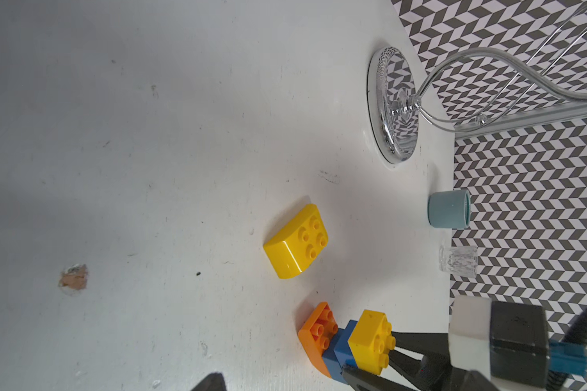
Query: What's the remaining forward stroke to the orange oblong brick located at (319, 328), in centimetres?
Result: I'd say 11.5 centimetres.
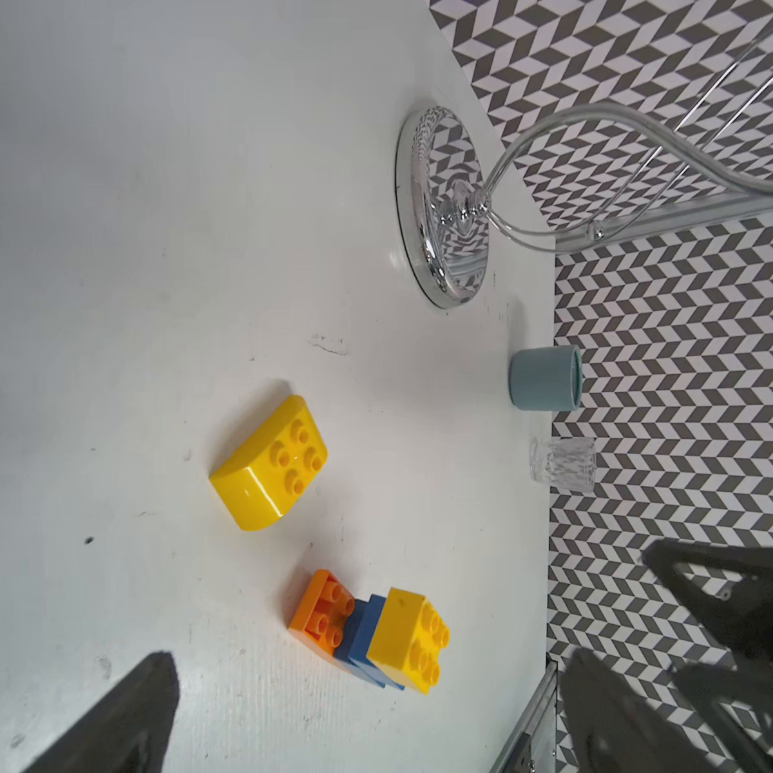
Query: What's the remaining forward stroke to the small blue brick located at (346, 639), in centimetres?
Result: I'd say 10.2 centimetres.
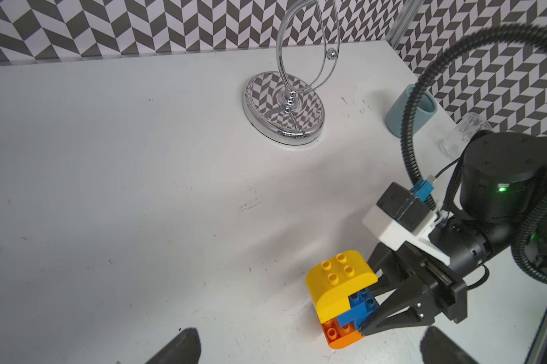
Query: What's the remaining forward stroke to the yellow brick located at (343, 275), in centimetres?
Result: I'd say 9.7 centimetres.
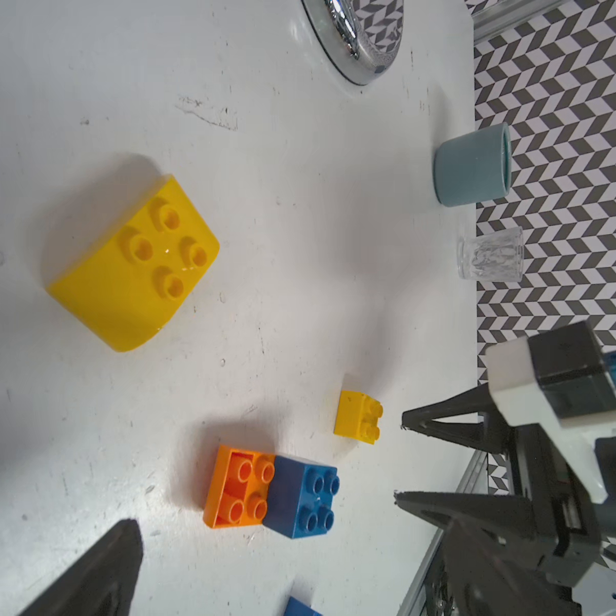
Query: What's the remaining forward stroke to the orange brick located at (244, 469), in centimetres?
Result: I'd say 5.5 centimetres.
